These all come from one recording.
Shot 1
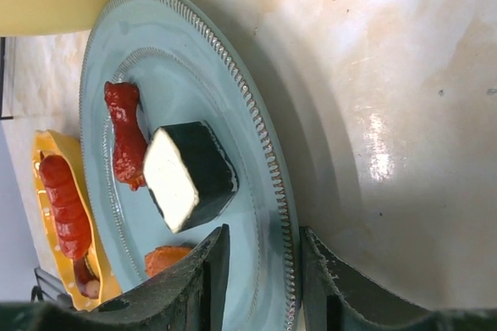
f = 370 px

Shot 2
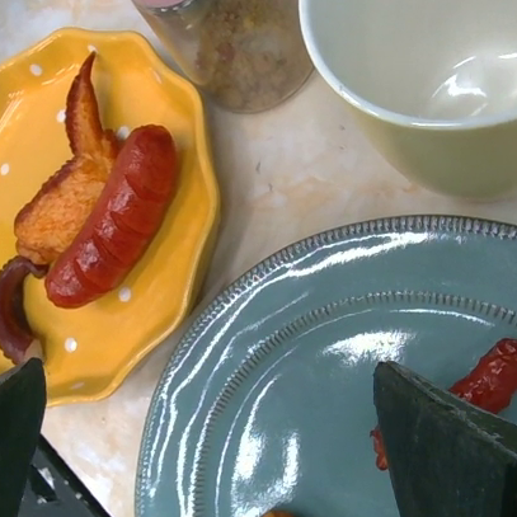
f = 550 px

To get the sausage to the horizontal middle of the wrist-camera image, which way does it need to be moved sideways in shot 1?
Right
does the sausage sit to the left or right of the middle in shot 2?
Left
